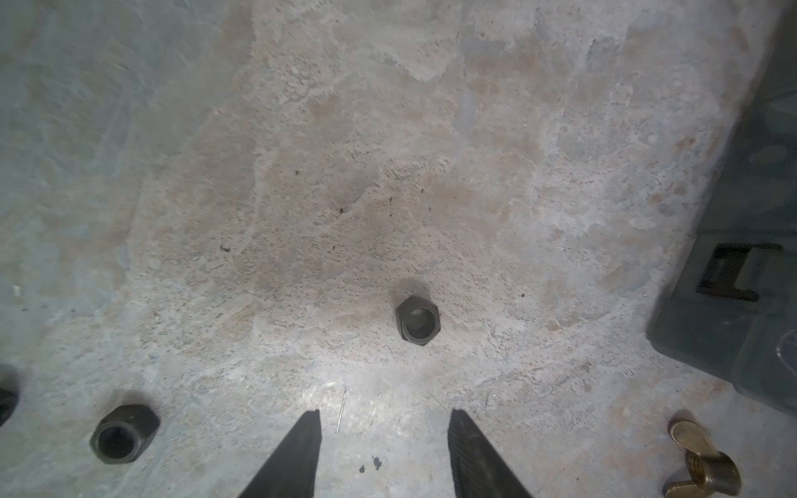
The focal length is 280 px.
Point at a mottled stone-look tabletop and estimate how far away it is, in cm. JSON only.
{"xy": [389, 129], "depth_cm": 13.7}
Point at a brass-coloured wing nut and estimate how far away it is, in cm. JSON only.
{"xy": [699, 461], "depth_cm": 17.9}
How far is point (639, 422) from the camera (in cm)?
17.7
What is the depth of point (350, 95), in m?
0.13
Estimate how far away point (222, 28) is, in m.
0.12
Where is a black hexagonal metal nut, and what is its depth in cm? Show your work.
Location: (417, 321)
Edge pixels: (400, 303), (434, 336)
Apparent span = √((434 − 400)² + (336 − 303)²) = 47 px
True span ≈ 2.3 cm
Depth = focal length × true span ÷ apparent span = 280 × 2.3 ÷ 47 = 13.7 cm
